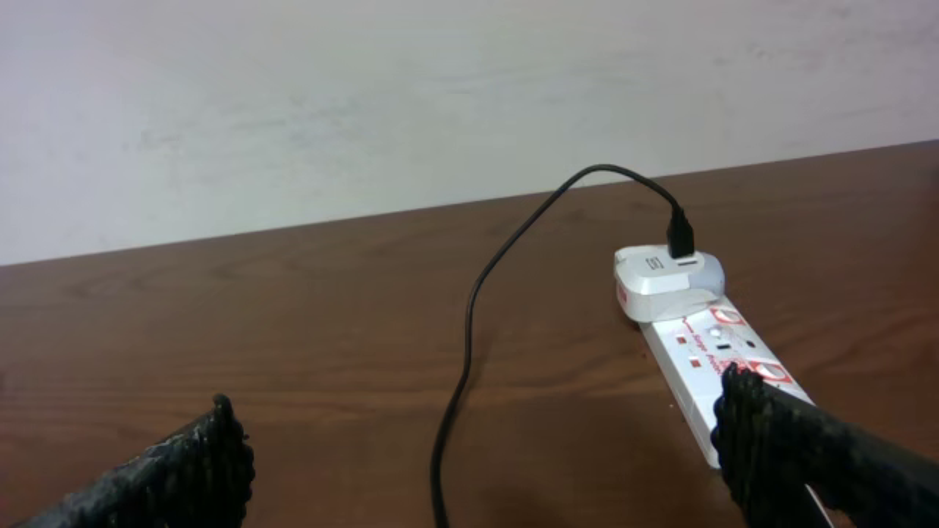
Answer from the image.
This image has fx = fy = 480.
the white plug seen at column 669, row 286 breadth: 5.0 centimetres
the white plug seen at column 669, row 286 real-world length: 7.0 centimetres
